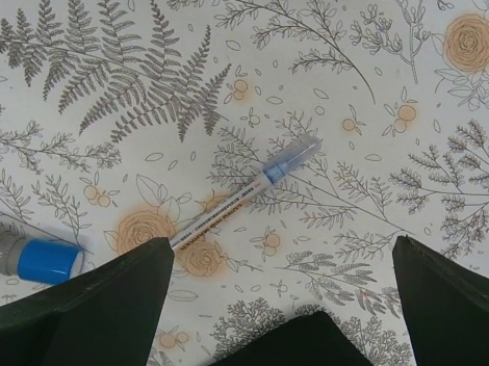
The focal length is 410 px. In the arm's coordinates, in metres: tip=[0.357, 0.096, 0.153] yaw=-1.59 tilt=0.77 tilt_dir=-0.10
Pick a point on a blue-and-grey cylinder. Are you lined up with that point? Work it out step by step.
Blue-and-grey cylinder: at (20, 255)
Going straight down, the gripper lands at: (268, 199)
Error right in the picture ~ -0.157 m
Error up in the picture ~ -0.031 m
Picture right, in the arm's axes = (cos(yaw), sin(yaw)) = (cos(-1.59), sin(-1.59)) = (-0.019, -1.000)
Picture up, in the arm's axes = (-sin(yaw), cos(yaw)) = (1.000, -0.019)
Move = error right * picture right + error up * picture up = -0.157 * (-0.019, -1.000) + (-0.031) * (1.000, -0.019) = (-0.028, 0.158) m
Target = tip + move = (0.357, 0.096) + (-0.028, 0.158) = (0.329, 0.254) m
Distance to move = sqrt((-0.028)**2 + 0.158**2) = 0.160 m
Lined up (within 0.02 m)? 0.160 >= 0.02, so no
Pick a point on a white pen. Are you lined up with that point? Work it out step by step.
White pen: at (231, 205)
Going straight down, the gripper lands at: (268, 199)
Error right in the picture ~ -0.025 m
Error up in the picture ~ -0.002 m
Picture right, in the arm's axes = (cos(yaw), sin(yaw)) = (cos(-1.59), sin(-1.59)) = (-0.019, -1.000)
Picture up, in the arm's axes = (-sin(yaw), cos(yaw)) = (1.000, -0.019)
Move = error right * picture right + error up * picture up = -0.025 * (-0.019, -1.000) + (-0.002) * (1.000, -0.019) = (-0.002, 0.025) m
Target = tip + move = (0.357, 0.096) + (-0.002, 0.025) = (0.355, 0.121) m
Distance to move = sqrt((-0.002)**2 + 0.025**2) = 0.025 m
Lined up (within 0.02 m)? 0.025 >= 0.02, so no
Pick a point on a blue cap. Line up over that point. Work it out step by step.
Blue cap: at (290, 159)
Going straight down, the gripper lands at: (268, 199)
Error right in the picture ~ 0.014 m
Error up in the picture ~ 0.028 m
Picture right, in the arm's axes = (cos(yaw), sin(yaw)) = (cos(-1.59), sin(-1.59)) = (-0.019, -1.000)
Picture up, in the arm's axes = (-sin(yaw), cos(yaw)) = (1.000, -0.019)
Move = error right * picture right + error up * picture up = 0.014 * (-0.019, -1.000) + 0.028 * (1.000, -0.019) = (0.028, -0.015) m
Target = tip + move = (0.357, 0.096) + (0.028, -0.015) = (0.385, 0.081) m
Distance to move = sqrt(0.028**2 + (-0.015)**2) = 0.032 m
Lined up already (within 0.02 m)? 0.032 >= 0.02, so no
